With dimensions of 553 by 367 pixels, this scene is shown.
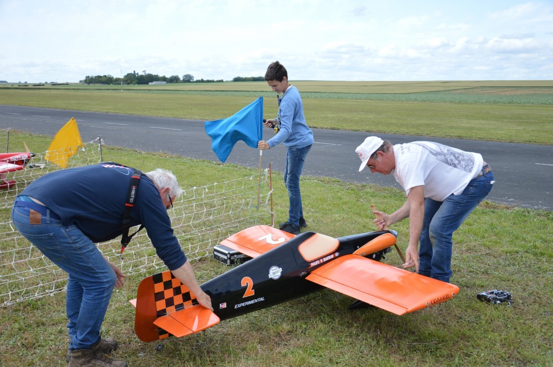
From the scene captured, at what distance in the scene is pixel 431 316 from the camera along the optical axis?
15.7 feet

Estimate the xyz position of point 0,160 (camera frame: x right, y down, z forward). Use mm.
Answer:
(-6452, -536, 9867)

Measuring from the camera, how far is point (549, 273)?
5.80m

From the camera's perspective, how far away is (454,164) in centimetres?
459

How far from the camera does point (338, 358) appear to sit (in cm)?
403

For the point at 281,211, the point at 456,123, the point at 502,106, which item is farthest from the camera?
the point at 502,106

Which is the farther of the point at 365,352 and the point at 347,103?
the point at 347,103

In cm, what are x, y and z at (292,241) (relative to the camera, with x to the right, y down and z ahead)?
(18, 67, 486)

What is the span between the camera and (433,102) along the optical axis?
58469mm

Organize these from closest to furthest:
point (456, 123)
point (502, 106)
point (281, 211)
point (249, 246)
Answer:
point (249, 246) < point (281, 211) < point (456, 123) < point (502, 106)

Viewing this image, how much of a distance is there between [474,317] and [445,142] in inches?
579

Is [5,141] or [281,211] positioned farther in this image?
[5,141]

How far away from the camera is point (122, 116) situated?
1184 inches

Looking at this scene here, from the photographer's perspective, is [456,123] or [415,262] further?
[456,123]

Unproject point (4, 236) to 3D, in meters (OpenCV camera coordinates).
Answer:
(-4.53, 0.88, 7.03)

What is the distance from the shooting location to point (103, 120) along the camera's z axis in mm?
26578

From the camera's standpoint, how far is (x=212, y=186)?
10.3 m

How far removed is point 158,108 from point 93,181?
123 feet

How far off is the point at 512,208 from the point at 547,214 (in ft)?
2.12

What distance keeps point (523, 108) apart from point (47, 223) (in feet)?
162

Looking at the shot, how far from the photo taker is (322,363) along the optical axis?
13.0 feet

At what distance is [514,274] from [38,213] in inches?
229

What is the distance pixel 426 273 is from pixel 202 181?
6.60m
